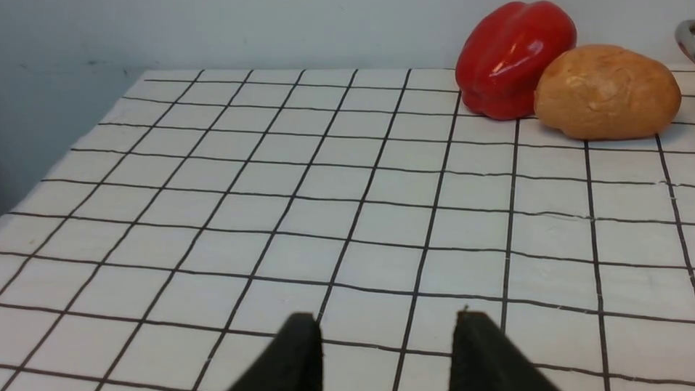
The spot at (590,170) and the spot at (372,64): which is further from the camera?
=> spot at (372,64)
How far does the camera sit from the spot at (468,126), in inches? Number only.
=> 19.0
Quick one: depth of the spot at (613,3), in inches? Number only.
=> 20.4
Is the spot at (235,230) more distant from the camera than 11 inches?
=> Yes.
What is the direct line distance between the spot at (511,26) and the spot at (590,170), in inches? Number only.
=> 4.8
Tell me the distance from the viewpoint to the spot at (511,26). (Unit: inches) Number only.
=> 18.4
